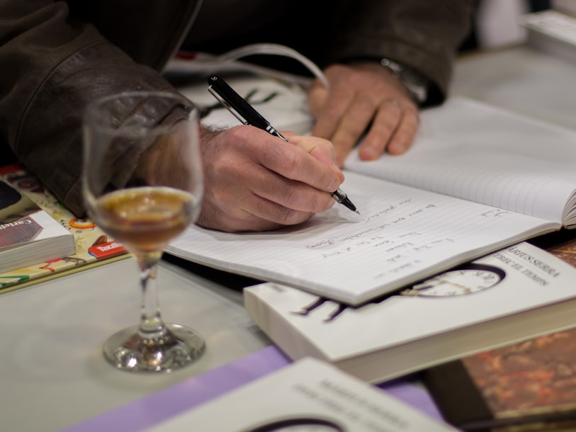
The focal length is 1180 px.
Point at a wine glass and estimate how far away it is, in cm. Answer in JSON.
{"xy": [144, 208], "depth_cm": 63.3}
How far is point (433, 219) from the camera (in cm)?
76.8
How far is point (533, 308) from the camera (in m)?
0.653
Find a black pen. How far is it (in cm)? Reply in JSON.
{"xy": [256, 120], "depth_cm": 79.4}
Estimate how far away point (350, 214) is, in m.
0.791
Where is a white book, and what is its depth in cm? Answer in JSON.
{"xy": [431, 313], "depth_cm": 65.3}
